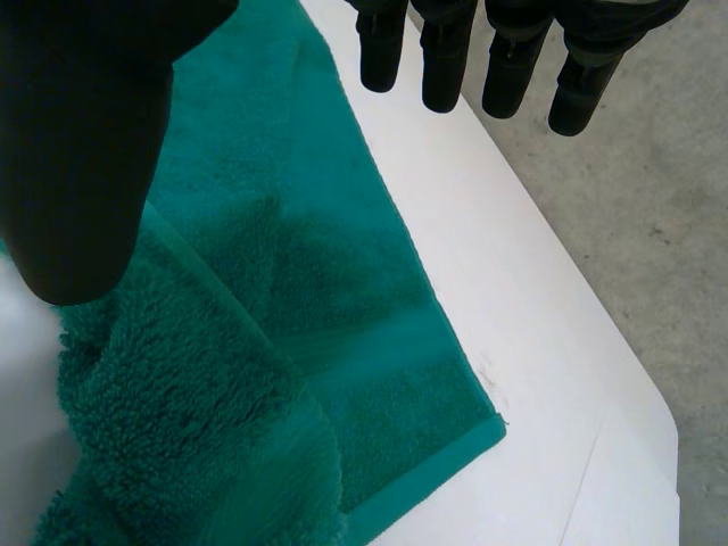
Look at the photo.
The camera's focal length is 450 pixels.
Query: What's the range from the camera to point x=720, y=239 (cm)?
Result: 54.3 cm
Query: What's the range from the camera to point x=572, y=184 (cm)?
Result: 63.0 cm
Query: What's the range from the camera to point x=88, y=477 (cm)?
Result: 13.9 cm
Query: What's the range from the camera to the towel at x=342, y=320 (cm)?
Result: 25.8 cm
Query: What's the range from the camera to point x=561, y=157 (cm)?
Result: 63.2 cm
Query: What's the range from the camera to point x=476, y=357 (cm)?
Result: 33.5 cm
